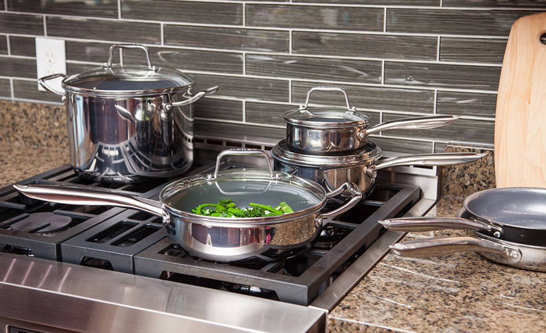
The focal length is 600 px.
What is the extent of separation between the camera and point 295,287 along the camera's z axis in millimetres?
872

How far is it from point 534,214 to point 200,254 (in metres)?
0.63

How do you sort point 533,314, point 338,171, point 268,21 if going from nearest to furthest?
point 533,314, point 338,171, point 268,21

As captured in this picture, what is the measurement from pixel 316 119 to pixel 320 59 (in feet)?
0.85

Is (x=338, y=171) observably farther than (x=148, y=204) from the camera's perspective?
Yes

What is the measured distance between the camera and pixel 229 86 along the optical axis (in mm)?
1584

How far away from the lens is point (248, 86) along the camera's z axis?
5.13 feet

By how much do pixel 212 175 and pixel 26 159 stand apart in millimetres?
771

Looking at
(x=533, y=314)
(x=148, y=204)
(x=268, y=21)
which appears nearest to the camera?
(x=533, y=314)

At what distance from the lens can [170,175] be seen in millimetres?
1387

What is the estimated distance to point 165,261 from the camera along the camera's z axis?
962 millimetres

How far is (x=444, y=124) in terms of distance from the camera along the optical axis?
47.3 inches

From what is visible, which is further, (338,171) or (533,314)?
(338,171)

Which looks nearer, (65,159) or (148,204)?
(148,204)

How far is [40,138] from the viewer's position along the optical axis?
1.80m

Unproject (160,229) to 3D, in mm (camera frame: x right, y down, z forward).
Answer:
(-209, 117, 1119)

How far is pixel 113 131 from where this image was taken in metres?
1.29

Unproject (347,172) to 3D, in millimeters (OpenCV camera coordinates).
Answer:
(151, 11, 1217)

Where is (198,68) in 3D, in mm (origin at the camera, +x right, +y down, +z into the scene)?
(-199, -261, 1604)

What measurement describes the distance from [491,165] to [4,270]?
3.38 ft

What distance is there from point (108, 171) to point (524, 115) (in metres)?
0.90

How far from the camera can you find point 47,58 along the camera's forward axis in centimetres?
175

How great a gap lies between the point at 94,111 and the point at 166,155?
185 mm
